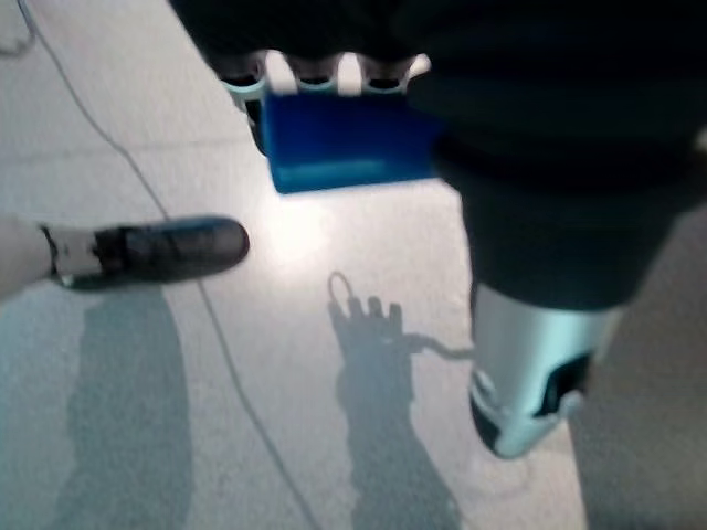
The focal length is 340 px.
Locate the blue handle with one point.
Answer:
[344,145]

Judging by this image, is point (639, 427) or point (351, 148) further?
point (639, 427)

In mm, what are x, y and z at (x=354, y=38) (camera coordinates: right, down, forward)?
(-2, -56, 79)

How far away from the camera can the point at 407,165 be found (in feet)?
0.37

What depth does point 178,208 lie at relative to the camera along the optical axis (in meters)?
0.42

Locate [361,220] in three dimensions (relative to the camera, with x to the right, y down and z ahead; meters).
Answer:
(0.000, -0.081, 0.433)

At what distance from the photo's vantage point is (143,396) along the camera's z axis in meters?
0.38

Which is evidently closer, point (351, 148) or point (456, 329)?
point (351, 148)

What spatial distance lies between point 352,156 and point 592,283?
7.4 centimetres

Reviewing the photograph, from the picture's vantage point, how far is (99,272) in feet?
1.16

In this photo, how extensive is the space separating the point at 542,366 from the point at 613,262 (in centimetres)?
3.0

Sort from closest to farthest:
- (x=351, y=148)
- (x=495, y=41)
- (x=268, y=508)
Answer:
(x=495, y=41), (x=351, y=148), (x=268, y=508)

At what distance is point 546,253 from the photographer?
67 mm

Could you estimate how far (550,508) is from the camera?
369mm

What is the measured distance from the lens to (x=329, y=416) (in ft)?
1.23

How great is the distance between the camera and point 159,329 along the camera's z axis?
393mm

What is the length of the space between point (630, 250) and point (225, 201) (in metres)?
0.43

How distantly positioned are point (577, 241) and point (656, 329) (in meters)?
0.48
